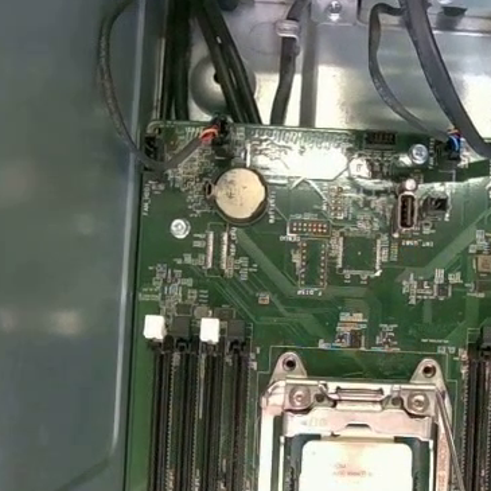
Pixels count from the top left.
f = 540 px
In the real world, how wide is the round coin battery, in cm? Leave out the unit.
2.3
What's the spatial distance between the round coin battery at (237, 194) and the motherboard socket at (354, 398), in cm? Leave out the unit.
9.2
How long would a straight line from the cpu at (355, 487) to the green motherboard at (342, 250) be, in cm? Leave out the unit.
9.3
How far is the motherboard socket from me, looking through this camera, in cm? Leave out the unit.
20.8
